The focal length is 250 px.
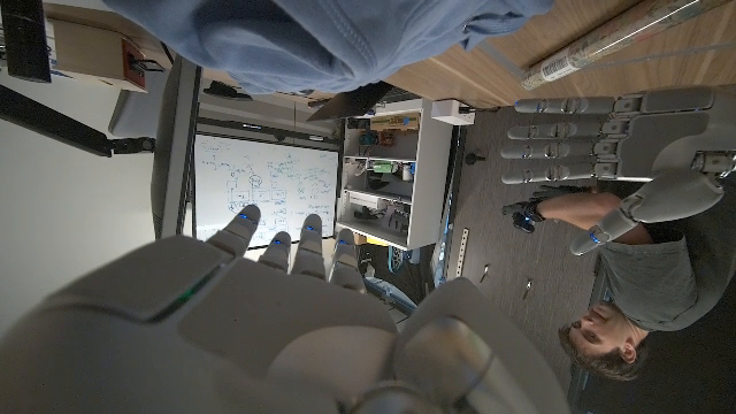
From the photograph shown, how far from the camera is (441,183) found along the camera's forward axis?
195.9 cm

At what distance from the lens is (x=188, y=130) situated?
40.8 centimetres

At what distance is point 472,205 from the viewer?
1928mm

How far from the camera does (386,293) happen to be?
2.54 meters

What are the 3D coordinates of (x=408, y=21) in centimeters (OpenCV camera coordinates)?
(2.6, -10.3, 14.7)

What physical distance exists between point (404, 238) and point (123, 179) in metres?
1.93

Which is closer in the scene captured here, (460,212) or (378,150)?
(460,212)

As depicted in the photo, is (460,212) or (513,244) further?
(460,212)

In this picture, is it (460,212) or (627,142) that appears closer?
(627,142)

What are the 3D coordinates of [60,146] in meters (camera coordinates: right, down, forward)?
(-1.714, -0.349, 1.445)

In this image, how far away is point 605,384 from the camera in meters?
1.53

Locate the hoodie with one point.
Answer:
(323, 40)

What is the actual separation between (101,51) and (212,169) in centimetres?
108.0

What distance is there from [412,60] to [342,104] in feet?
1.88

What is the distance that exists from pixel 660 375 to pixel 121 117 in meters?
2.77

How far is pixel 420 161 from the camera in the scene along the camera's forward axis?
5.740 feet

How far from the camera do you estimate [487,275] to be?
1.87 meters

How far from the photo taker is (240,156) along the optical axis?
5.818ft
